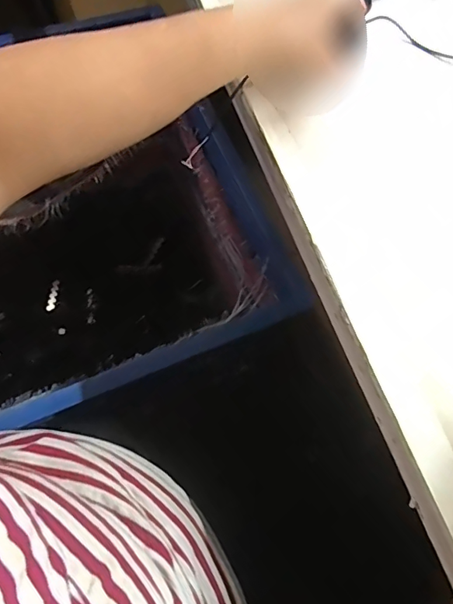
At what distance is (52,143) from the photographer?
0.29m

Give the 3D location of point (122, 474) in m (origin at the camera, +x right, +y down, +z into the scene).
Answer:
(-0.086, 0.142, 0.397)

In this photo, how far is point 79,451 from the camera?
398mm

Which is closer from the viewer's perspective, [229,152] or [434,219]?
[434,219]

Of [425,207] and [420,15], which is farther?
[420,15]

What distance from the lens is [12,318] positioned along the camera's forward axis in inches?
37.86

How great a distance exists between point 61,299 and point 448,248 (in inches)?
31.54

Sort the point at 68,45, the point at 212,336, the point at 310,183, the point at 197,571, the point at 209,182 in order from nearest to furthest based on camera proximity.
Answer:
the point at 68,45 → the point at 197,571 → the point at 310,183 → the point at 212,336 → the point at 209,182

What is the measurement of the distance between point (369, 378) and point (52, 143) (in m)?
0.25

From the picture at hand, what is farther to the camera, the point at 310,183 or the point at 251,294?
the point at 251,294

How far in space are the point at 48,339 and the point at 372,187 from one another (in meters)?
0.77

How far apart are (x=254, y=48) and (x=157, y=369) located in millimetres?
368

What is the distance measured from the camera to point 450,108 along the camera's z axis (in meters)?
0.40

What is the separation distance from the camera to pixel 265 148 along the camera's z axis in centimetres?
38.0

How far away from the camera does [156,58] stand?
29.2 cm

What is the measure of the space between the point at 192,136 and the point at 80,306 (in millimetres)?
442

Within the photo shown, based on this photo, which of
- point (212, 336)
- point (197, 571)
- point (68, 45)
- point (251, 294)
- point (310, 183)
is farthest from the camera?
point (251, 294)

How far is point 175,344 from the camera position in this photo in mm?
582

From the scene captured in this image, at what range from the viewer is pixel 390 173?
40.3 centimetres

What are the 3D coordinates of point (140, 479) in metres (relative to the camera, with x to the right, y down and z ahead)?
(-0.072, 0.149, 0.403)

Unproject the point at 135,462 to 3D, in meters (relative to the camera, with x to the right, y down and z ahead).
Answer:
(-0.079, 0.140, 0.420)

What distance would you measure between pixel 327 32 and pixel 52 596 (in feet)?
1.43

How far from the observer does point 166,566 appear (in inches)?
13.21
